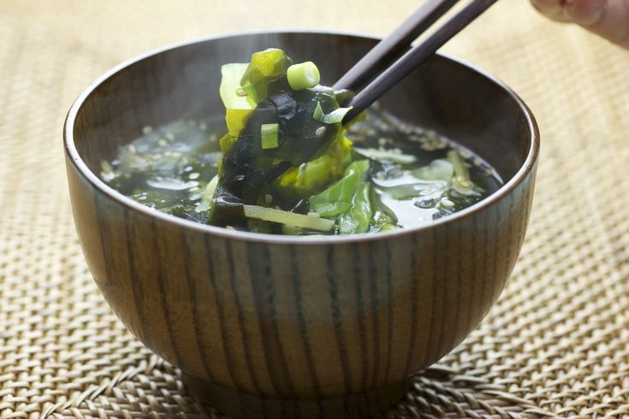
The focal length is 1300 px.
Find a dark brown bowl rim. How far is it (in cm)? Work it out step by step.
Pixel: (282, 238)
Edge pixels: (67, 145), (532, 166)
Span in the image = sqrt((532 - 67)**2 + (166 - 145)**2) = 465 px
True span ~ 11.2 cm
Depth = focal length * true span / span in the image = 1300 * 11.2 / 465 = 31.3 cm
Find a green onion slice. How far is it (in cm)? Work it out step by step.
Pixel: (287, 218)
Edge pixels: (243, 209), (333, 226)
Span in the image = sqrt((333 - 243)**2 + (226 - 209)**2) = 92 px
True span ~ 2.4 cm
Depth = focal length * true span / span in the image = 1300 * 2.4 / 92 = 33.9 cm
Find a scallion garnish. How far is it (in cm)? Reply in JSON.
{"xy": [329, 116], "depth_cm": 34.6}
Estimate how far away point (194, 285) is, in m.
0.30
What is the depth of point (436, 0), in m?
0.36
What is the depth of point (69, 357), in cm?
37.7
